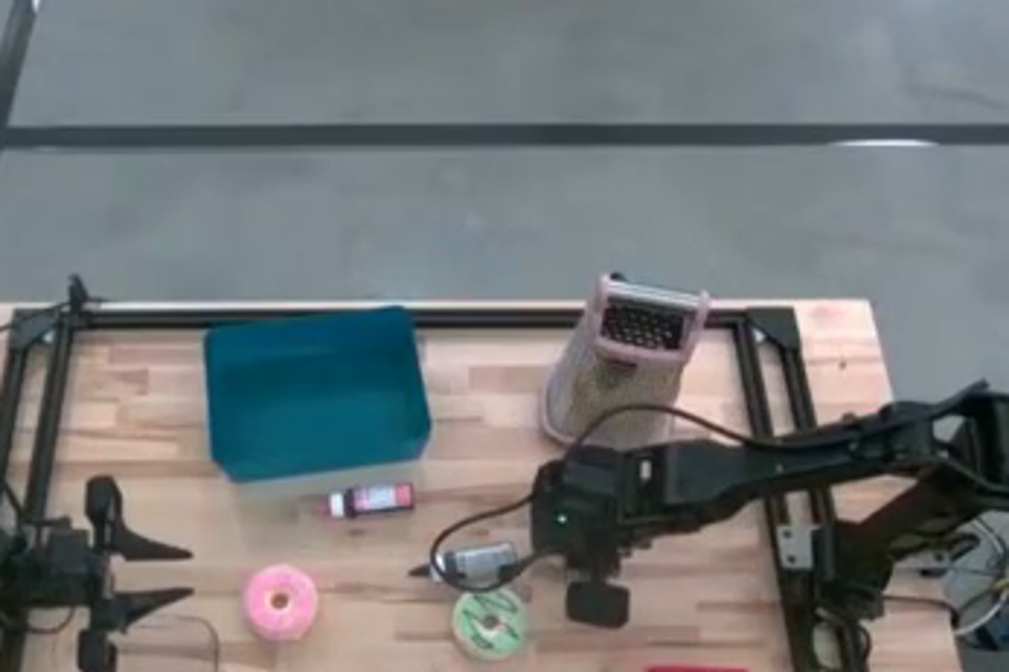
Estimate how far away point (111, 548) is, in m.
0.88
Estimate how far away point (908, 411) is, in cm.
68.7
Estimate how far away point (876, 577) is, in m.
0.88
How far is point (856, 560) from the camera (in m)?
0.87
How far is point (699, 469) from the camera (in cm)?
78.7
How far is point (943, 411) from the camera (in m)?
0.69
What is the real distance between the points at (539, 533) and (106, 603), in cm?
42.2
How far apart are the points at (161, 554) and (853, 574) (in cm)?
66.0
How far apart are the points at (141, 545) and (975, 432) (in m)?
0.71
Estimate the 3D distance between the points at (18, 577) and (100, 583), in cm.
7.3
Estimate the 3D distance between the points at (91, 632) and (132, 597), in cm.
4.9
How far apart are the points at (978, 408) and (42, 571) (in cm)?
79.5
